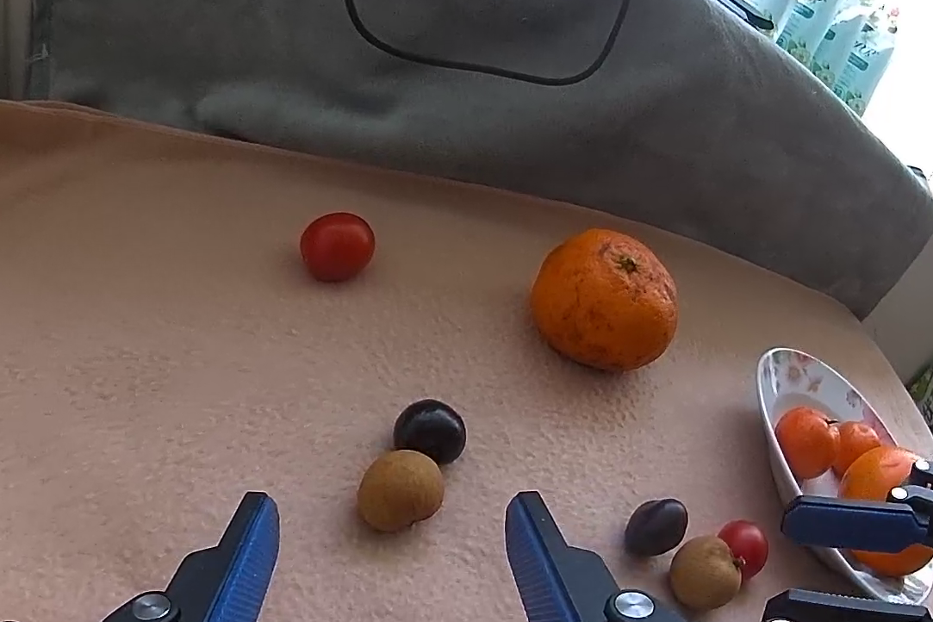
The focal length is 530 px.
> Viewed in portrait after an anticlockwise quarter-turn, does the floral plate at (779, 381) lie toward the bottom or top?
top
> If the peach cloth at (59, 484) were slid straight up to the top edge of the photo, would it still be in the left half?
yes
